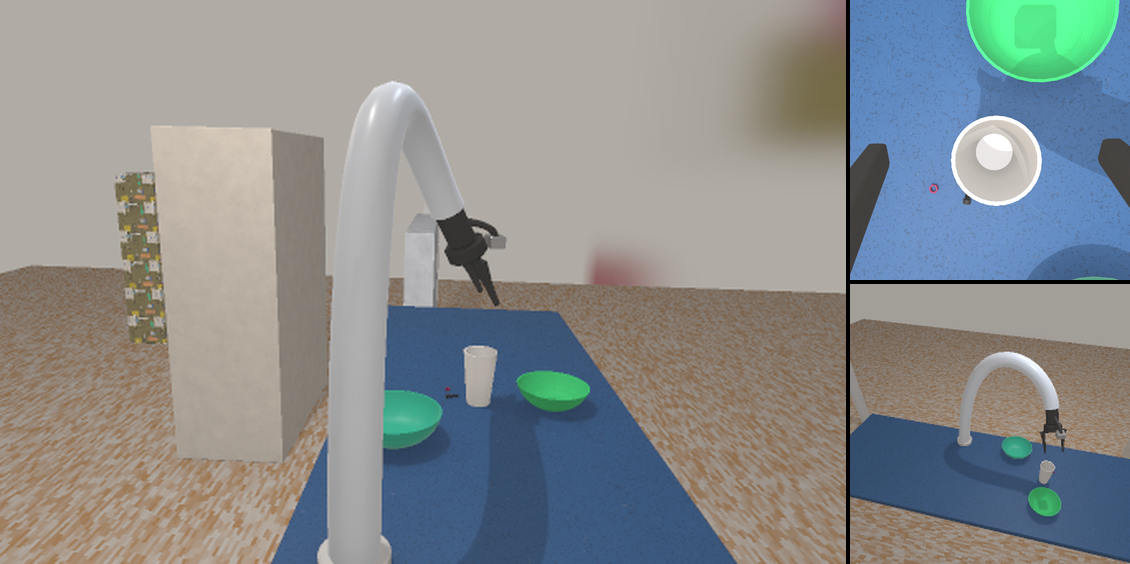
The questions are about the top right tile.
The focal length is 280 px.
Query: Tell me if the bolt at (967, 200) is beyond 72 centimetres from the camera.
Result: No
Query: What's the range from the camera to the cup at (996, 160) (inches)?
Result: 12.5 inches
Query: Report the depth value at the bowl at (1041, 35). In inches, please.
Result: 12.4 inches
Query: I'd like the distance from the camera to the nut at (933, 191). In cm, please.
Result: 31.8 centimetres
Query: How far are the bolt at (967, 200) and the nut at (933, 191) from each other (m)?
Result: 0.041 metres
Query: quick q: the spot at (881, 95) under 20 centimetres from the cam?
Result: No
